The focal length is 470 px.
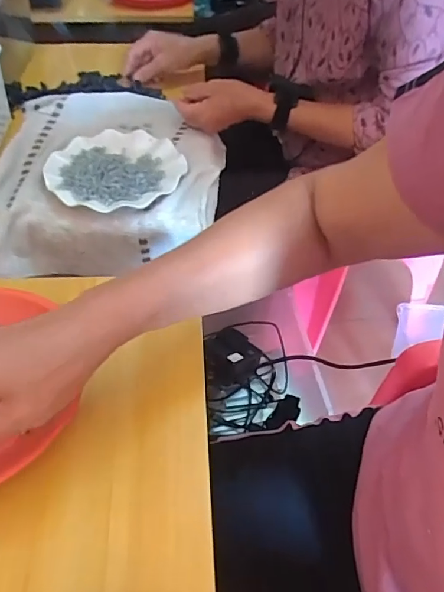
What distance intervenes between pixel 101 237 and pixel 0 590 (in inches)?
15.79

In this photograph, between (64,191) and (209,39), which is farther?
(209,39)

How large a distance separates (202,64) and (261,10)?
1.874ft

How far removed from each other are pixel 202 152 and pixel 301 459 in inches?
17.70

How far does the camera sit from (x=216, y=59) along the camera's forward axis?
2.913 feet

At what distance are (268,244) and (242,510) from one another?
26.0 centimetres

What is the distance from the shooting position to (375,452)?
1.392 ft

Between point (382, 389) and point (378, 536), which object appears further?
point (382, 389)

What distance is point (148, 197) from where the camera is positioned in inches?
24.14

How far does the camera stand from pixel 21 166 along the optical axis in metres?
0.67

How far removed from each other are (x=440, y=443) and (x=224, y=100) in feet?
1.92

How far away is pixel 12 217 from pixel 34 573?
0.42 metres

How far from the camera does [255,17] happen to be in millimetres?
1340

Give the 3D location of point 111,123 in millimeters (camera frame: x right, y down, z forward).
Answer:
(-184, -289, 794)

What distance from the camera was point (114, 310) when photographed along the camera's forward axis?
0.32 m

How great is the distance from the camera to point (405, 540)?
0.32 m

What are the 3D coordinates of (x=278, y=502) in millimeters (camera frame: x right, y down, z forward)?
(56, 201, 463)

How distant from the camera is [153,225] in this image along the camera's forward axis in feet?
1.96

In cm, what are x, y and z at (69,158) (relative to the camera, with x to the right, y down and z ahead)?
(-21.4, -19.3, 66.7)

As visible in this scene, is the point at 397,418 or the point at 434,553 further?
the point at 397,418

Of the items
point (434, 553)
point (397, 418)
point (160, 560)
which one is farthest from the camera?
point (397, 418)

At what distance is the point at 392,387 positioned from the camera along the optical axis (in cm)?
52.4

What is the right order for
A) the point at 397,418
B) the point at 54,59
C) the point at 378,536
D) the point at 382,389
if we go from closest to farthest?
the point at 378,536 < the point at 397,418 < the point at 382,389 < the point at 54,59
